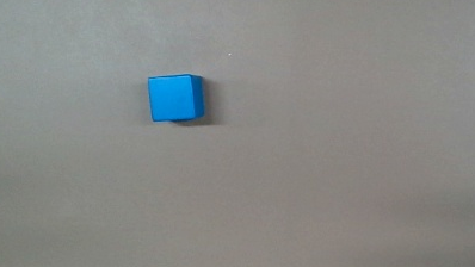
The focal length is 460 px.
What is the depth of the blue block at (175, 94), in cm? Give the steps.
Physical size ≈ 5.0 cm
Edge pixels: (174, 75), (178, 121)
Apparent size = √((178 − 174)² + (121 − 75)²) = 46 px
Distance from the camera = focal length × physical size / apparent size = 460 × 5.0 / 46 = 50.0 cm
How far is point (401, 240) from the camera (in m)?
0.57
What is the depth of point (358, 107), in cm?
55.3
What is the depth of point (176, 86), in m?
0.50
